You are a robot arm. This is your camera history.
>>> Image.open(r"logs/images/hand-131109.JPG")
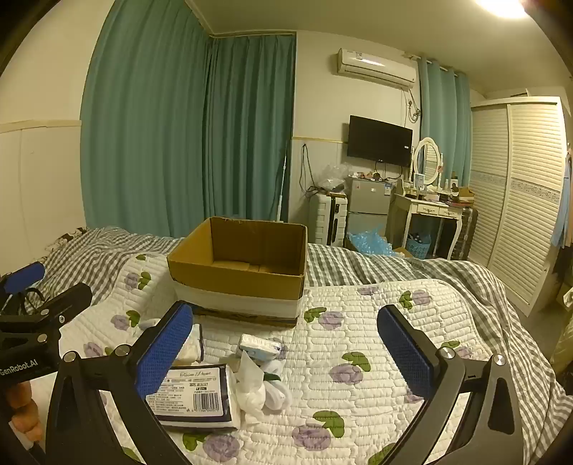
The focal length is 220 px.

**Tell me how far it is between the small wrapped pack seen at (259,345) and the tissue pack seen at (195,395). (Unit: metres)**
0.1 m

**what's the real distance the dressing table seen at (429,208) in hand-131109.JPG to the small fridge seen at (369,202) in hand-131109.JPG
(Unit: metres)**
0.7 m

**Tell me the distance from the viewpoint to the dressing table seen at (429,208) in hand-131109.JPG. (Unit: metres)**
1.8 m

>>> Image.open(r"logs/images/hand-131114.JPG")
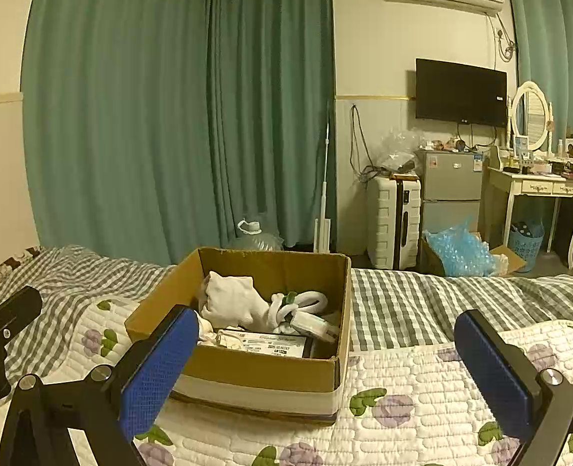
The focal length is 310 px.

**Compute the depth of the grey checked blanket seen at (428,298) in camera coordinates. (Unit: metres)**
0.5 m

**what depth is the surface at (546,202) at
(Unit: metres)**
1.8 m

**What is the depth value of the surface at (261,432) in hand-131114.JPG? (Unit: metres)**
0.3 m

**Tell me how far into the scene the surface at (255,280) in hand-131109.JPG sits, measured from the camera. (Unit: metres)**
0.3 m

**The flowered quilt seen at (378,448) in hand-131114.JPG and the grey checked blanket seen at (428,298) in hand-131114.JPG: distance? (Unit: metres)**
0.3 m

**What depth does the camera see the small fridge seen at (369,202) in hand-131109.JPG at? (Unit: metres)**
1.8 m

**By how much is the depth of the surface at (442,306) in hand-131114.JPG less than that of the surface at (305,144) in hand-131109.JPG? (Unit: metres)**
1.6 m

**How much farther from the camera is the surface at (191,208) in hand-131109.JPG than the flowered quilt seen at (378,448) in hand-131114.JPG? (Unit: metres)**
1.7 m

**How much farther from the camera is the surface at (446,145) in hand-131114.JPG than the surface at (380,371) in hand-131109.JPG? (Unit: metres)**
1.5 m

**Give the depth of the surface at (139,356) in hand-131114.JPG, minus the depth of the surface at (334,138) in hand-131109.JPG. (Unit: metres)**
-1.9 m

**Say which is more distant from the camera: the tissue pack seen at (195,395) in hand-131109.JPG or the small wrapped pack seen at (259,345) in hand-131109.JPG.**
The small wrapped pack

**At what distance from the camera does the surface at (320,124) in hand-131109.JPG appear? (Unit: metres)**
2.0 m

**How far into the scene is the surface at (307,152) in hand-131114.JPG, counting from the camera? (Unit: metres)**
2.2 m

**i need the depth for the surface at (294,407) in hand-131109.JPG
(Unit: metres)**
0.2 m

